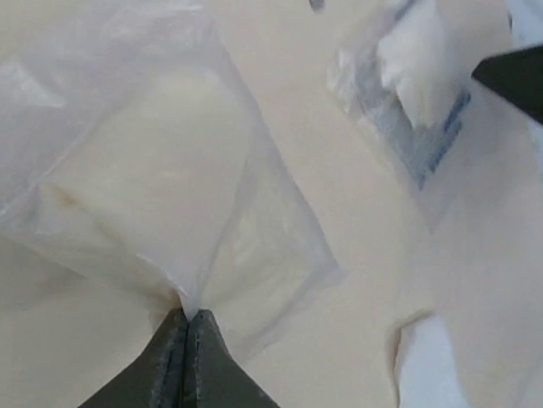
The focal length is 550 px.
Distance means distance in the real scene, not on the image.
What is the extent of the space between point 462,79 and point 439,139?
0.152 ft

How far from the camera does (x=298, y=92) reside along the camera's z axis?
300 millimetres

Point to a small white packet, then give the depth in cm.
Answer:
(425,369), 34.1 cm

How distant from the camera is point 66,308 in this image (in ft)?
0.743

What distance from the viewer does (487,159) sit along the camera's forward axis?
391 millimetres

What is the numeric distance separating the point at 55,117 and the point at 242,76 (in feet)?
0.328

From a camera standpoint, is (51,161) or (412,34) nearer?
(51,161)

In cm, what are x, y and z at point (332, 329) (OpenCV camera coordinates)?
(3.4, 7.1, 30.8)

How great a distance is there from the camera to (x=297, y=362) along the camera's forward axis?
29.4cm

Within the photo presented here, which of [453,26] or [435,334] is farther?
[453,26]

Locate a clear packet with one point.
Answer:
(137, 165)

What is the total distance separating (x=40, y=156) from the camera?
209 millimetres

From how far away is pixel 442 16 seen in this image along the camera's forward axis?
36.9 centimetres

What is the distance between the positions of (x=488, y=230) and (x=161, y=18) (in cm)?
26.4

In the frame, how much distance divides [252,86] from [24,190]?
12.8cm

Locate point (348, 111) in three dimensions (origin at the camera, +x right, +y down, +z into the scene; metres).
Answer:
(0.043, -0.052, 0.320)

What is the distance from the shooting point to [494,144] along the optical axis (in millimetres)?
396

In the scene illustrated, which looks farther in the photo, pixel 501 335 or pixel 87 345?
pixel 501 335

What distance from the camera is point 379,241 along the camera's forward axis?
0.330m
